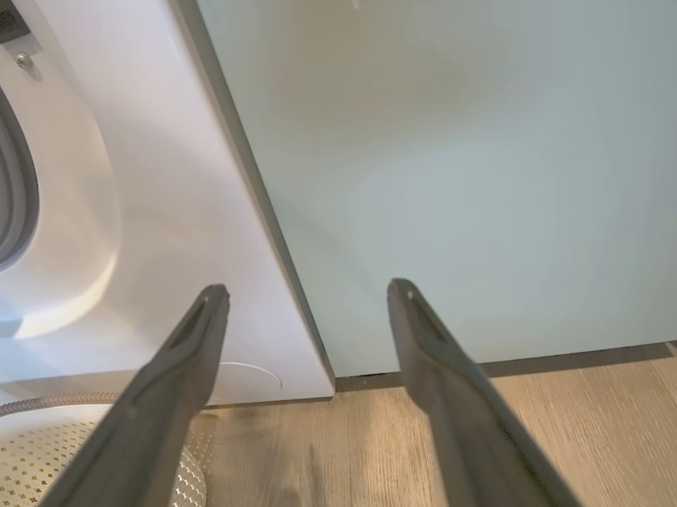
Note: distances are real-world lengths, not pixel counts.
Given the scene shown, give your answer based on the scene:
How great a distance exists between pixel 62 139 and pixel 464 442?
0.29 metres

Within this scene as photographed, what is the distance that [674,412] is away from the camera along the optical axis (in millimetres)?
446

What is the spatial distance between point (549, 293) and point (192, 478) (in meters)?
0.41

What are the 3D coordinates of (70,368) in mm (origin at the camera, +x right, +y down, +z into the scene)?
(-309, 134, 424)

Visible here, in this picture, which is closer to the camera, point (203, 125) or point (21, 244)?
point (203, 125)

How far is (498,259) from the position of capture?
311 millimetres

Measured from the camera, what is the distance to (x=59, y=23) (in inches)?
6.83

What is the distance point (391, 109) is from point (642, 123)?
149 millimetres

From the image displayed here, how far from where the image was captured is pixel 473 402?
0.07 m

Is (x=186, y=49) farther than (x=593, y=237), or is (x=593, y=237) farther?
(x=593, y=237)

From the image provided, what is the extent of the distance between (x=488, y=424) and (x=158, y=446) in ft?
0.19

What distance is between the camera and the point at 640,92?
21.7 centimetres

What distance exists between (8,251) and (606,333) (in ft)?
1.85

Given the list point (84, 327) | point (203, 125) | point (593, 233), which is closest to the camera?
point (203, 125)

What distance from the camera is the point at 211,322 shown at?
8.8 centimetres

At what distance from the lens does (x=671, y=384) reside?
468 mm

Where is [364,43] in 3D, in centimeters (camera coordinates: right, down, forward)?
(1.3, -10.5, 19.1)

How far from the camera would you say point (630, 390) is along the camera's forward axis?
1.550 feet

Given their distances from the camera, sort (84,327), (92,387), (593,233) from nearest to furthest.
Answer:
(593,233), (84,327), (92,387)

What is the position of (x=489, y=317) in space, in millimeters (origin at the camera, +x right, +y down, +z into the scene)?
(140, 60, 370)

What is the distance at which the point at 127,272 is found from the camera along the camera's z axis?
1.006ft

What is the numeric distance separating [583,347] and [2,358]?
2.090 ft
